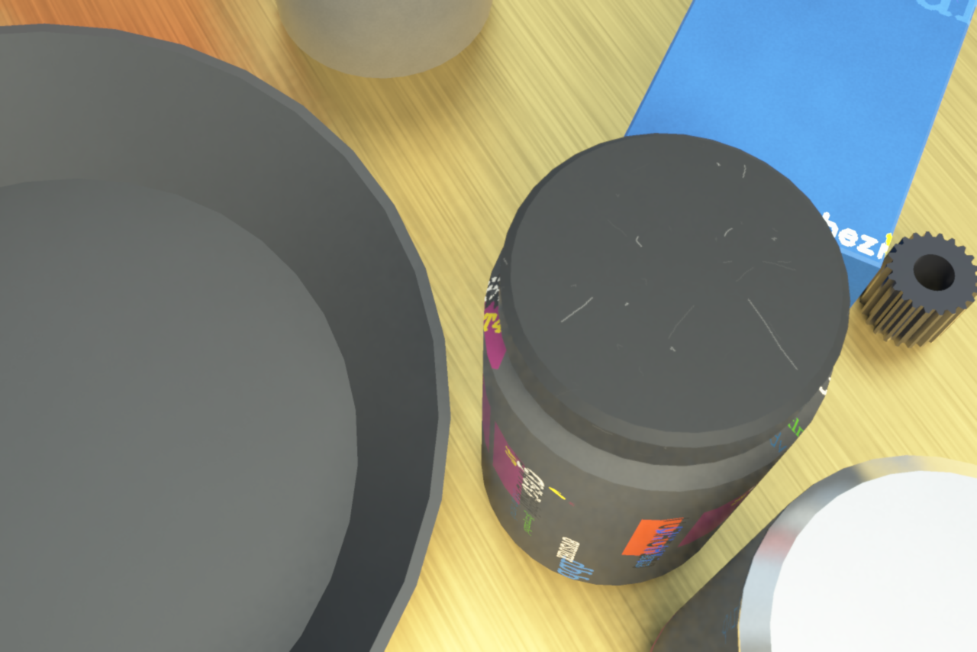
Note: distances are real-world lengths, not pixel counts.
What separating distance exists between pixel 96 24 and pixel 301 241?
0.122 m

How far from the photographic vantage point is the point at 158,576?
28.7 centimetres

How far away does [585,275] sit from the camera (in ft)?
0.642

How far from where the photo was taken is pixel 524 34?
0.367m

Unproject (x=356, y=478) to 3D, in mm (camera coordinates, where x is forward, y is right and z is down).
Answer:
(298, -37, 42)

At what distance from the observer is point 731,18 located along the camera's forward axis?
0.281 meters

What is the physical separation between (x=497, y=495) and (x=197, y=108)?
14.5 cm

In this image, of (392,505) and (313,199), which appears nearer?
(392,505)

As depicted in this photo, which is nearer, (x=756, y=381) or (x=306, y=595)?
(x=756, y=381)

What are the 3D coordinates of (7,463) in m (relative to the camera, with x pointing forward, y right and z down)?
(0.299, -0.135, 0.038)

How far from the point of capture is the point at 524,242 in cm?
19.8

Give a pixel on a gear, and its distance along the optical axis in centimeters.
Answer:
(914, 303), 30.1 centimeters

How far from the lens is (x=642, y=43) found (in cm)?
36.7

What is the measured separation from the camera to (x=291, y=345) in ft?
1.033

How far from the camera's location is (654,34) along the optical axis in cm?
36.8

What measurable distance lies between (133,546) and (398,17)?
175 millimetres

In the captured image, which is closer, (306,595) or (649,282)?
(649,282)

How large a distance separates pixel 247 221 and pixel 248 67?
64mm
